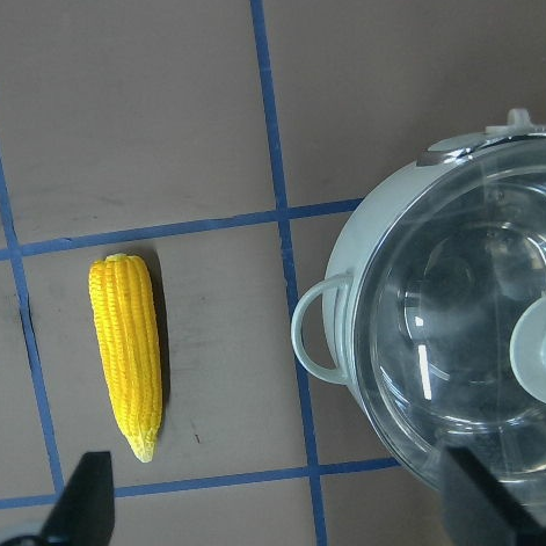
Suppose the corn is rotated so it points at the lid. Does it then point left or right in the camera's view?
right
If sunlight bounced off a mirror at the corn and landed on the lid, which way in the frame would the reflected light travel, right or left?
right
